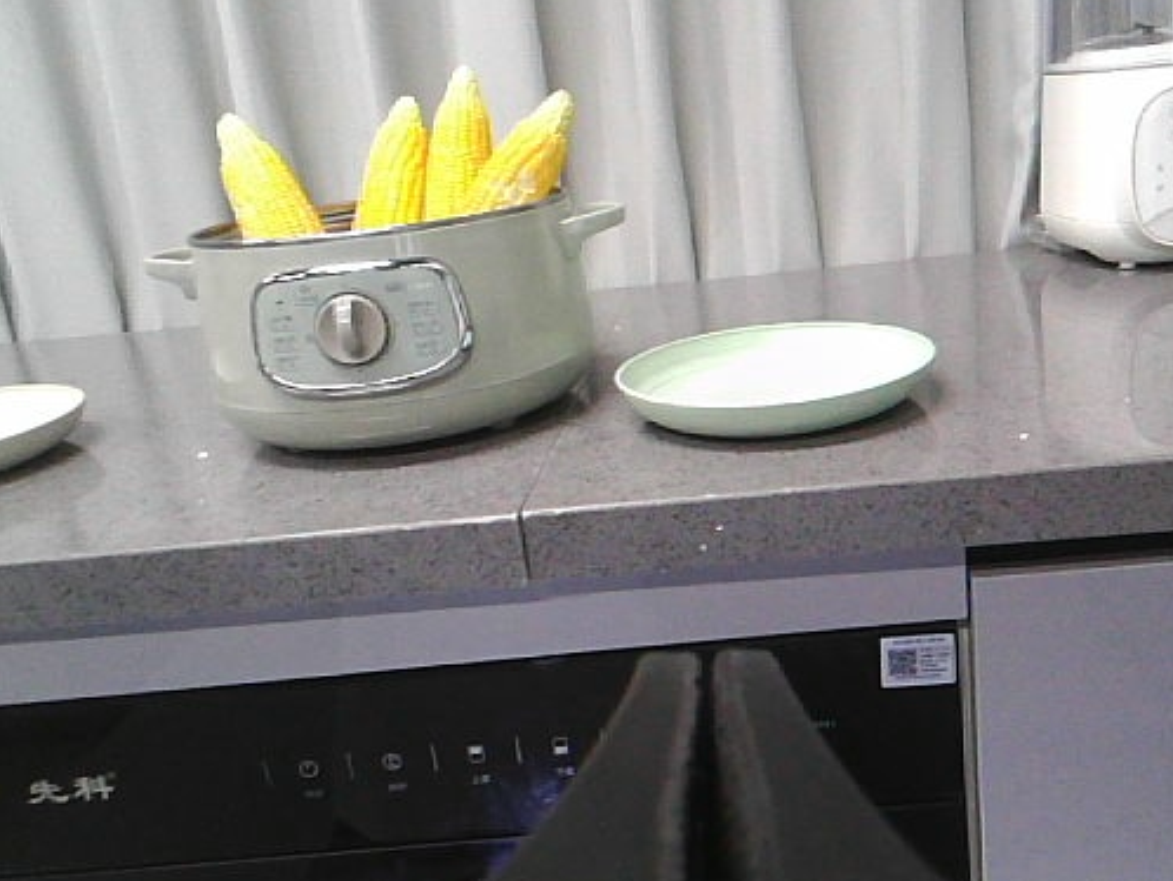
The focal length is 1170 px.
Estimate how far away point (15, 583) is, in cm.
61.0
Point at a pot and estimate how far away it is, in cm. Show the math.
Pixel: (443, 328)
Edges: (205, 336), (586, 311)
Size in the image = sqrt((586 - 205)**2 + (336 - 311)**2) = 382 px
Real size ~ 22.9 cm
Distance = focal length * real size / size in the image = 1170 * 22.9 / 382 = 70.1 cm
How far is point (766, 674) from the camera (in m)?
0.110
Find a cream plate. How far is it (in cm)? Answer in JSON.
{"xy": [785, 378], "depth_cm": 76.3}
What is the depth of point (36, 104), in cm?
116.8
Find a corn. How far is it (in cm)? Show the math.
Pixel: (272, 206)
Edges: (225, 190), (289, 166)
Size in the image = sqrt((289 - 225)**2 + (190 - 166)**2) = 68 px
Real size ~ 4.4 cm
Distance = focal length * real size / size in the image = 1170 * 4.4 / 68 = 75.7 cm
